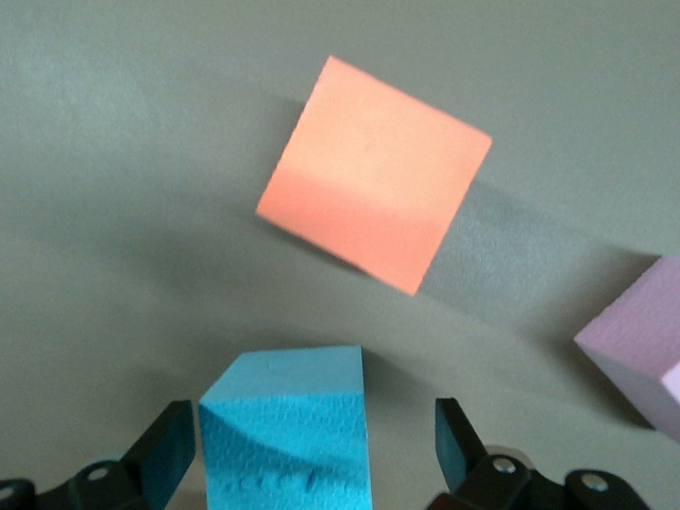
Measuring how far the orange block at (376, 169) is from the pink foam cube at (631, 340), with the tape's end hooked on the orange block at (376, 169), which way does the tape run across the photo: right or left?
right
Turn the image a quarter turn counterclockwise. Which of the orange block at (376, 169) or the blue block at (282, 417) would then be further right?
the blue block
Sorting the orange block at (376, 169) and the blue block at (282, 417) by pixel row counted from the top, smallest first, which ends up first in the list: the blue block at (282, 417) or the orange block at (376, 169)?
the orange block
After swapping the positions of the blue block at (282, 417) and the pink foam cube at (631, 340) in an editor, which side of the pink foam cube at (631, 340) is the blue block at (282, 417) on, right or left?
right
